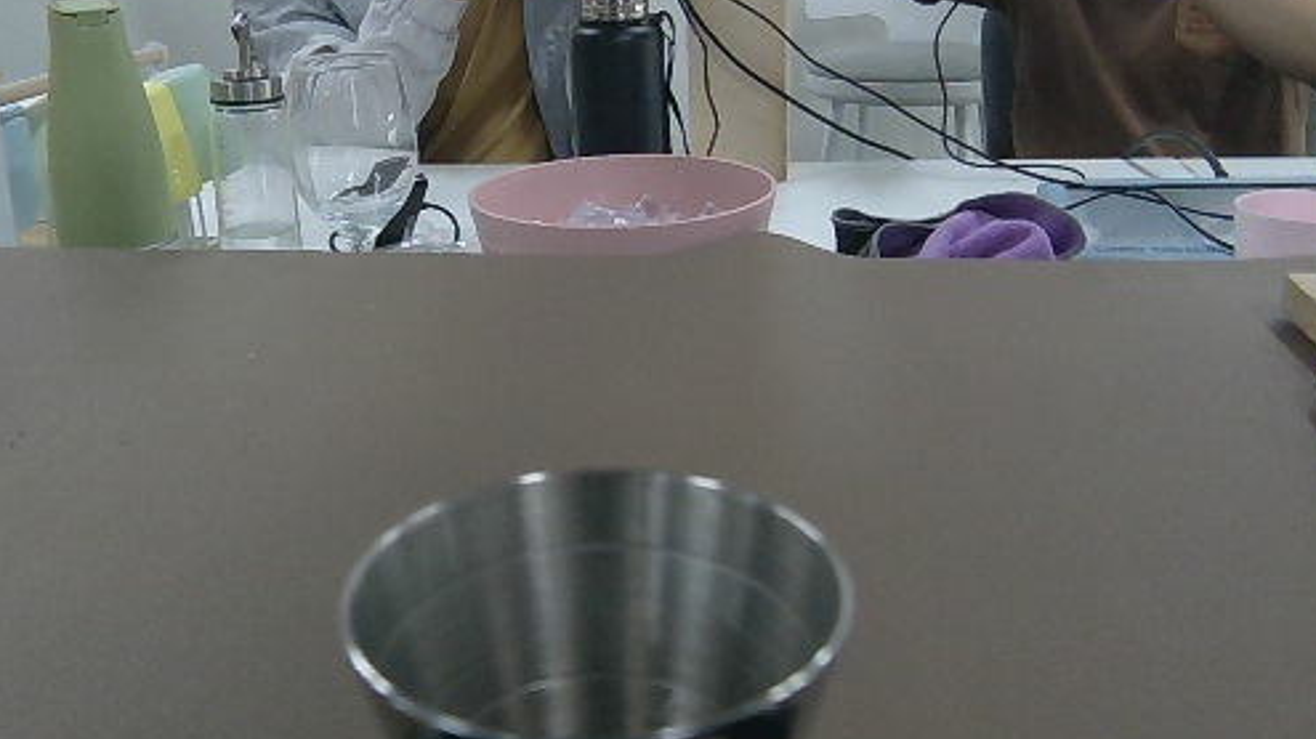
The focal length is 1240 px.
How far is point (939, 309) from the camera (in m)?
0.520
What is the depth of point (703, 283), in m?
0.569
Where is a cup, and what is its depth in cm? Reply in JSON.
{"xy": [1285, 219], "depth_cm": 73.2}
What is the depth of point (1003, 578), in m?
0.323
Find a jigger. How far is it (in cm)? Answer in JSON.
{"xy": [588, 649], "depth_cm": 13.6}
